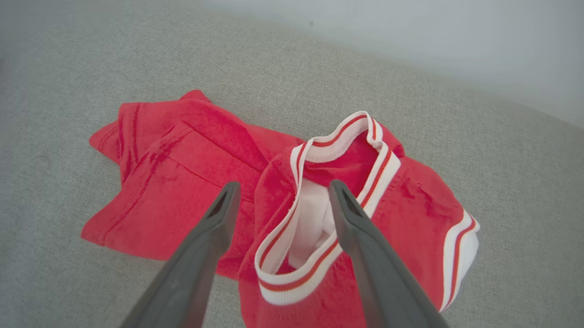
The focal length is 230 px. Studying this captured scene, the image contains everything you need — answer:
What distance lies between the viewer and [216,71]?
269 mm

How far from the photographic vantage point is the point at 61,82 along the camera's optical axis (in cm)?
25.5

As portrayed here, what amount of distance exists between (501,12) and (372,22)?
0.196 meters

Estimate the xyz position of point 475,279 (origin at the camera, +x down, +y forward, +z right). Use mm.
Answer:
(96, 211, 179)

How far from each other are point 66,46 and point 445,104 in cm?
49.4

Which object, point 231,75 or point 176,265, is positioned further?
point 231,75

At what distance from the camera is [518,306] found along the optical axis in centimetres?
20.6

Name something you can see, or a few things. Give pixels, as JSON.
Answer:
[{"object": "striped collar", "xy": [337, 136]}]

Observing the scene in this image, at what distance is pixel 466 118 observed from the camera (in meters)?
0.272

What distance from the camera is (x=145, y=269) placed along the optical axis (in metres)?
0.204

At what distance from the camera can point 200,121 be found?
0.723ft

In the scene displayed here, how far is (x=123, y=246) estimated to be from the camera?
0.597ft

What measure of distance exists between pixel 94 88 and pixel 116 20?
12.0cm

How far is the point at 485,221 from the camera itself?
0.228m

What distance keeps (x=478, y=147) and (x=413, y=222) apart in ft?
0.556

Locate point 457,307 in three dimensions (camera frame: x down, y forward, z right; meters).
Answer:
(0.120, 0.203, 0.155)

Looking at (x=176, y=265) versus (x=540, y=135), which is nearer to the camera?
(x=176, y=265)
